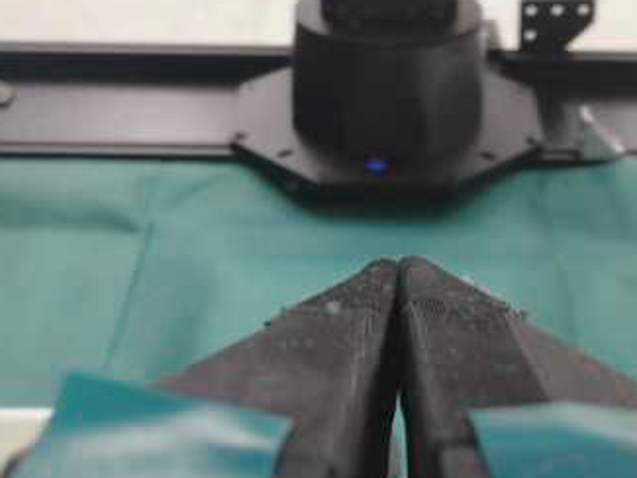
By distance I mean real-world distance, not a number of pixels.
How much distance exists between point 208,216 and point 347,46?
0.134 m

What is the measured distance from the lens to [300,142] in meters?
0.804

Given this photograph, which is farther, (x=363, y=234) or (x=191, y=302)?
(x=363, y=234)

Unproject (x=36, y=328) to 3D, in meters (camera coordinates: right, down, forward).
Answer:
(-0.030, 0.010, 0.135)

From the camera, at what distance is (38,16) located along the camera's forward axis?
9.387 ft

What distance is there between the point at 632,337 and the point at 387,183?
189mm

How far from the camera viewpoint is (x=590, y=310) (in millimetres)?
668

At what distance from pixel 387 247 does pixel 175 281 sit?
12.4 cm

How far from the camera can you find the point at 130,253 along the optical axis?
0.727 metres

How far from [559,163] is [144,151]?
0.273m

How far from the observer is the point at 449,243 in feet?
2.399

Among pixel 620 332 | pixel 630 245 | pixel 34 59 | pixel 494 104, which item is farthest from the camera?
pixel 34 59

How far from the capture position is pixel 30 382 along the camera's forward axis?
126 millimetres

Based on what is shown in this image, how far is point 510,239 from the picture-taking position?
28.92 inches

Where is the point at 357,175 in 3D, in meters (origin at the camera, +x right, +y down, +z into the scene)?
(0.024, -0.039, 0.767)

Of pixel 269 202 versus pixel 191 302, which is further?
pixel 269 202

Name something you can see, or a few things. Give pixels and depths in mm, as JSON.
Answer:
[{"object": "arm bases", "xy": [387, 59], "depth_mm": 763}]

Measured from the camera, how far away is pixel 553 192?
0.785 meters
